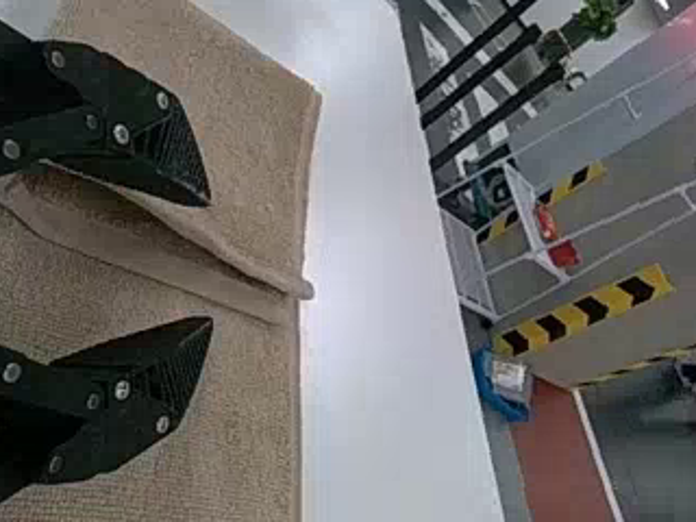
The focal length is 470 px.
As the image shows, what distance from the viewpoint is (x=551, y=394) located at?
2.491m

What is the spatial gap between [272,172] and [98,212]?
12.2cm

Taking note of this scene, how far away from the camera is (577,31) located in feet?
25.639

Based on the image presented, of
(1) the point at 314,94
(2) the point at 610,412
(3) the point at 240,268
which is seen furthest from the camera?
(2) the point at 610,412

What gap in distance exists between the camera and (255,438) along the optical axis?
234 mm

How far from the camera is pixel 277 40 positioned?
0.450 m

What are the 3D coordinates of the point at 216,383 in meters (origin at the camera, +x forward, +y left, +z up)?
(0.237, 0.065, -0.061)

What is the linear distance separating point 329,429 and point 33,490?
0.471 feet

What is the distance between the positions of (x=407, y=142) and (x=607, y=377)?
2460 mm

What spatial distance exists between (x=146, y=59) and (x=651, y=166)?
2.215 meters

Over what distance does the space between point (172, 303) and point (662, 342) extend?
2.525m

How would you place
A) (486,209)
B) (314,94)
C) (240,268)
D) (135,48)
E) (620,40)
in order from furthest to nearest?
(620,40) > (486,209) > (314,94) > (135,48) > (240,268)

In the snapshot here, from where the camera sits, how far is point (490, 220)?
8.273ft

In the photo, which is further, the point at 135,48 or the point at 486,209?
the point at 486,209

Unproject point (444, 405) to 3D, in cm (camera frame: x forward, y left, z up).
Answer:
(35.7, -7.4, -11.1)

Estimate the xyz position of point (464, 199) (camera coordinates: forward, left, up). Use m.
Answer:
(2.782, -0.697, 0.370)

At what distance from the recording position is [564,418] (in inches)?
97.18

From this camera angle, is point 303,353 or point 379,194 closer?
point 303,353

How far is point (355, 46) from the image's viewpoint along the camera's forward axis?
577mm

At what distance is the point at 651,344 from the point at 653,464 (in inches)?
59.66

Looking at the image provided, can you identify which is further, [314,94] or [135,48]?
[314,94]

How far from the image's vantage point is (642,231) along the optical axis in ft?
6.091

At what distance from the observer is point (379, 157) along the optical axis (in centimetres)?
48.1
